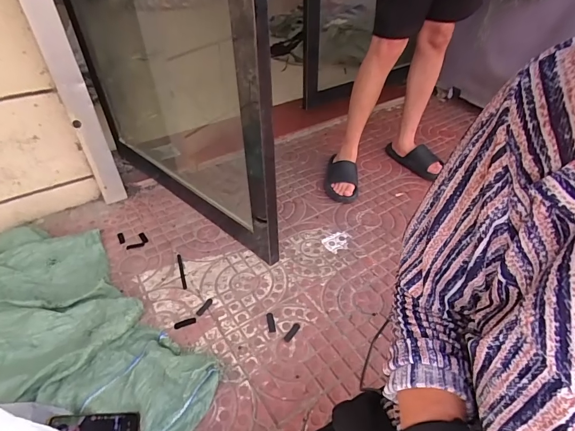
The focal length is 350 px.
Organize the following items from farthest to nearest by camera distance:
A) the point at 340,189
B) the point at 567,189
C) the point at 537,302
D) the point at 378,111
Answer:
the point at 378,111
the point at 340,189
the point at 537,302
the point at 567,189

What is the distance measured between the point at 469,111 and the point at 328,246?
1539 millimetres

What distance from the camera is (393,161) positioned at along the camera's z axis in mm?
1573

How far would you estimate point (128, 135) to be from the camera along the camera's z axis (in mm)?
1514

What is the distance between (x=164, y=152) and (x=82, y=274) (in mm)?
751

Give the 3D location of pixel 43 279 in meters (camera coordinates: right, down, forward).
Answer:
(-0.705, 0.184, 1.019)

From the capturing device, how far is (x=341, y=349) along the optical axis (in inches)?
34.32

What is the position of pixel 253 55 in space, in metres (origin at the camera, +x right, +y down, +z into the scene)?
(-0.063, -0.299, 0.658)

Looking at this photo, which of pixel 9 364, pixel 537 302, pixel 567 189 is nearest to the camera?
pixel 567 189

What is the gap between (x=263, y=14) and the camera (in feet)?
2.02

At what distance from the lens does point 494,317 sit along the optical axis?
22.9 centimetres

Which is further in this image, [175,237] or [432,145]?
[432,145]

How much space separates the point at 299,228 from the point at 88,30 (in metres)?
1.18

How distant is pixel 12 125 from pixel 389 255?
1234mm

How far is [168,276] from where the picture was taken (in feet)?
3.46

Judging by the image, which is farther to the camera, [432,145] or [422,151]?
[432,145]

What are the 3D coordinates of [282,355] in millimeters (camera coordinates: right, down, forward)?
(-11, 340, 855)

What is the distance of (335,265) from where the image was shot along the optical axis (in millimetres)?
1082

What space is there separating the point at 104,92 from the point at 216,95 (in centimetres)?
47.2

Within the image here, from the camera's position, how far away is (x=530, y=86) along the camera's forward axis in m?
0.17

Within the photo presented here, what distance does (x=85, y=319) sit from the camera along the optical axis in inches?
35.90

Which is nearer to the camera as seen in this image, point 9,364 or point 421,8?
point 9,364

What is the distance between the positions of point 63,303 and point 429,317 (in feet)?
3.11
